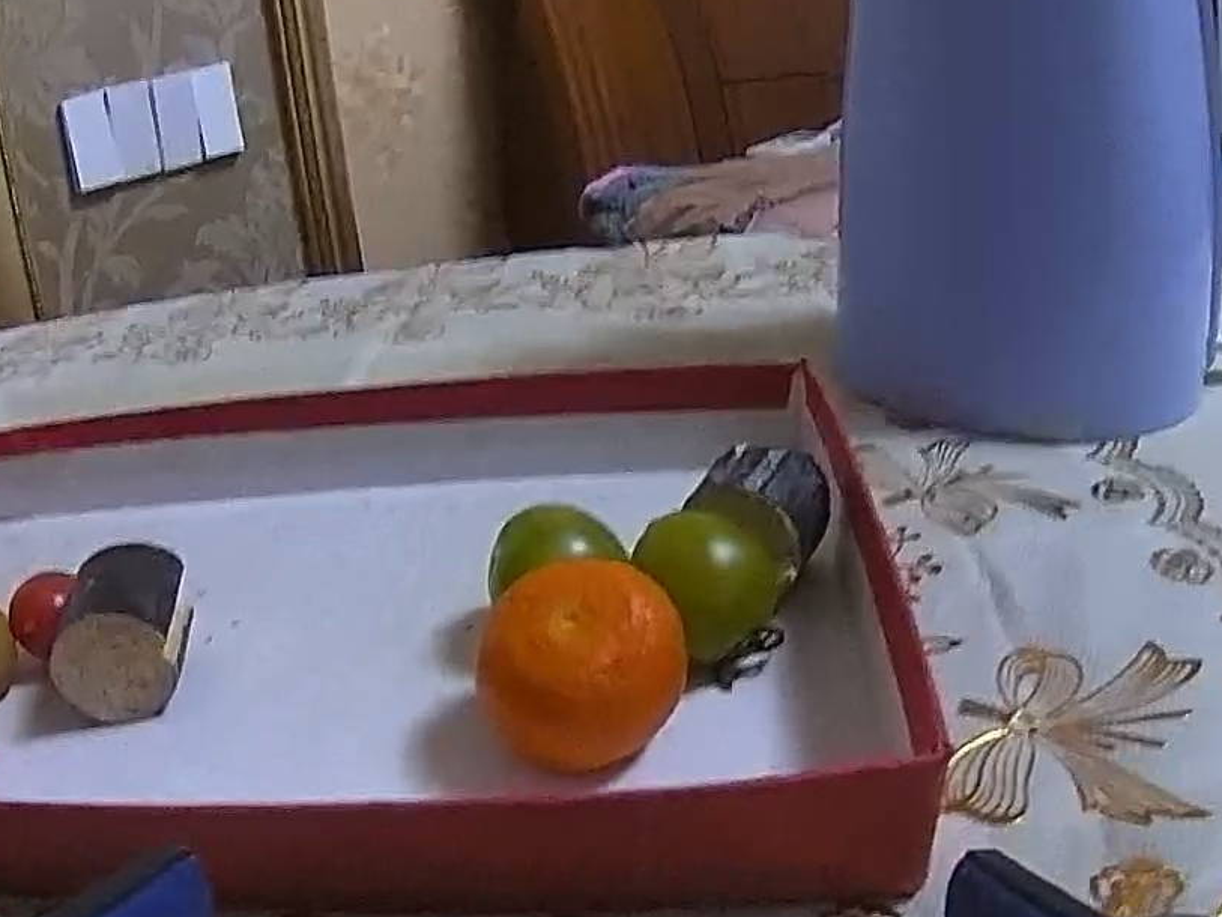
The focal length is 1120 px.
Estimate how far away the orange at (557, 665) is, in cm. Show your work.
Real size ~ 4.2 cm
Edges: (477, 665), (686, 665)
Size in pixels = 686 - 477 = 209 px
Depth = focal length * real size / size in pixels = 1120 * 4.2 / 209 = 22.5 cm
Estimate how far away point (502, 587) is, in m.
0.262
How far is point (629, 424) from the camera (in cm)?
35.2
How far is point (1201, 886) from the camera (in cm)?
18.5
